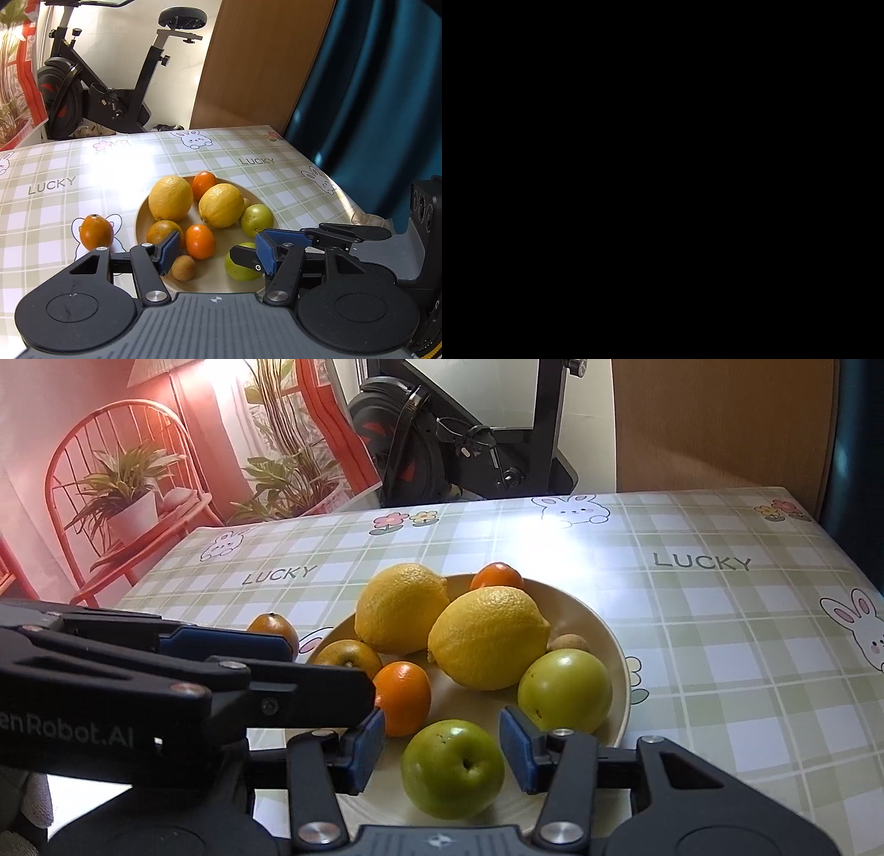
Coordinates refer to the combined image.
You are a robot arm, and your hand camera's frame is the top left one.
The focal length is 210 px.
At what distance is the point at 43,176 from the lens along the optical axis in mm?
262

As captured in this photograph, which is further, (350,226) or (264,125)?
(264,125)

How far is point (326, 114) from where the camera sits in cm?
53.3

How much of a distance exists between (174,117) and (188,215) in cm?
108.3

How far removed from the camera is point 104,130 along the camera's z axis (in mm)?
1131

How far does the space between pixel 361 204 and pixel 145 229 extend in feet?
1.669

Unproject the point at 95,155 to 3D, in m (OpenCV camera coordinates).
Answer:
(-0.227, -0.058, 0.335)

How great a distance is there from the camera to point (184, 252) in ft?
0.775

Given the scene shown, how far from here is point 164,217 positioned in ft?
0.778

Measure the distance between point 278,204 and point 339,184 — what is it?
278 millimetres

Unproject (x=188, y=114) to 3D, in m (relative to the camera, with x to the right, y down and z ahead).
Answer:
(-0.179, -0.453, 1.226)

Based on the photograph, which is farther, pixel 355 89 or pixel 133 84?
pixel 133 84

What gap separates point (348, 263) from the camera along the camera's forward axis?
73 millimetres

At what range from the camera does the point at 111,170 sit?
1.046 feet

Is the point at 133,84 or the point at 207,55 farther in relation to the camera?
the point at 133,84

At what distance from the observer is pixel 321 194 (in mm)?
411

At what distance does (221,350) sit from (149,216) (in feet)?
0.762

